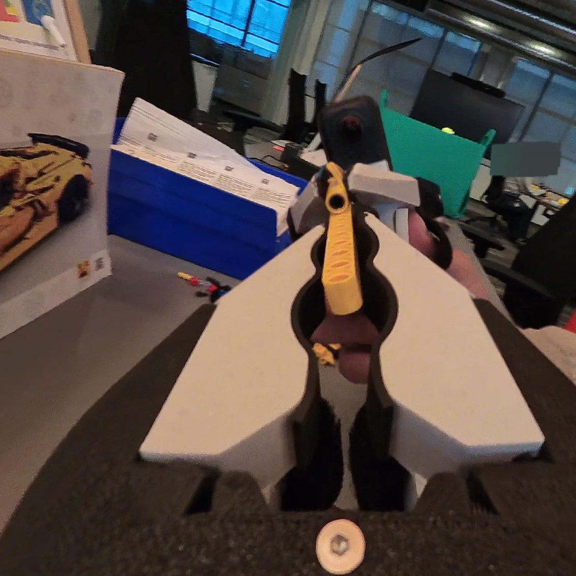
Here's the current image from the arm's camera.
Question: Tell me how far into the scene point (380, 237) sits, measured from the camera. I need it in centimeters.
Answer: ~11.5 centimeters

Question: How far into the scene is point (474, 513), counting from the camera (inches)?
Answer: ~2.1 inches

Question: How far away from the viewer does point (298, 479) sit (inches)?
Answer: ~11.2 inches

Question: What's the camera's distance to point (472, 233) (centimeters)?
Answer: ~145.1 centimeters

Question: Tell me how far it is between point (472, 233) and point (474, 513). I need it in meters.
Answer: ~1.576 meters

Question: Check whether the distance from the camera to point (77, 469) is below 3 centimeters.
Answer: Nope

